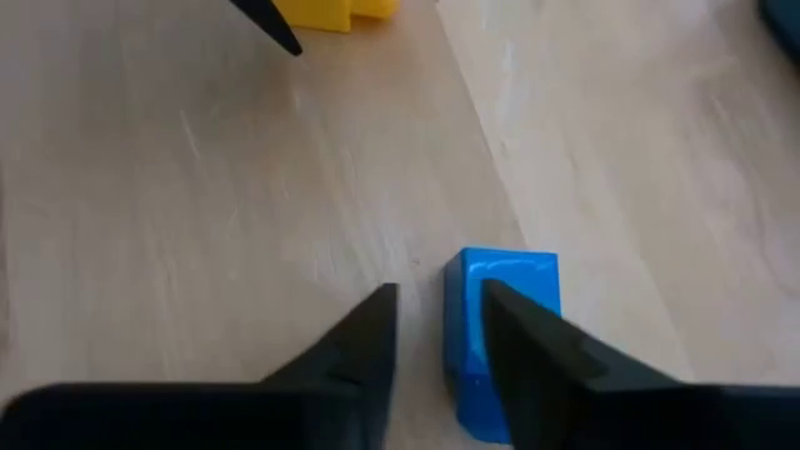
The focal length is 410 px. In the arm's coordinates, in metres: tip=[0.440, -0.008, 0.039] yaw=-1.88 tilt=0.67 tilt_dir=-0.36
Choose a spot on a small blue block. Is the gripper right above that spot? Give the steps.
Small blue block: at (526, 269)
Spot straight below the gripper: (426, 313)
Offset right in the picture ≈ 0.026 m
Offset up in the picture ≈ 0.009 m
Picture right, in the arm's axes = (cos(yaw), sin(yaw)) = (cos(-1.88), sin(-1.88)) = (-0.304, -0.953)
Picture up, in the arm's axes = (-sin(yaw), cos(yaw)) = (0.953, -0.304)
Move = offset right · picture right + offset up · picture up = 0.026 · (-0.304, -0.953) + 0.009 · (0.953, -0.304) = (0.001, -0.028) m
Goal = tip + move = (0.440, -0.008) + (0.001, -0.028) = (0.441, -0.036) m
Distance to move = √(0.001² + (-0.028)²) = 0.028 m
Lined up (within 0.02 m)? 0.028 ≥ 0.02, so no
